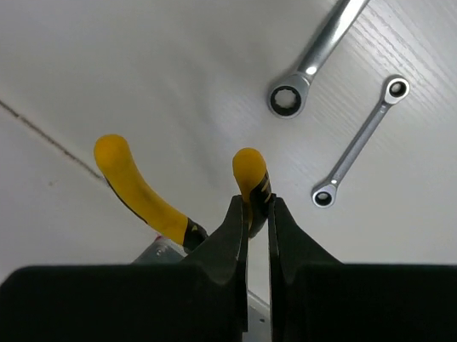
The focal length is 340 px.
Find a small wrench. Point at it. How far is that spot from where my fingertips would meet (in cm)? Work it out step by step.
Where the fingertips would meet: at (259, 203), depth ≈ 14.9 cm
Small wrench: at (397, 86), depth ≈ 26.7 cm
Forward = object depth − fingertip depth = 26.7 − 14.9 = 11.8 cm
Right of the fingertips ≈ 10.8 cm
Down from the fingertips ≈ -7.6 cm
Straight-line distance = √(forward² + right² + down²) = √(11.8² + 10.8² + (-7.6)²) = 17.7 cm
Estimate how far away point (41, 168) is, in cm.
33.9
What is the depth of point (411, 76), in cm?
26.3
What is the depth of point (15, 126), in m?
0.319
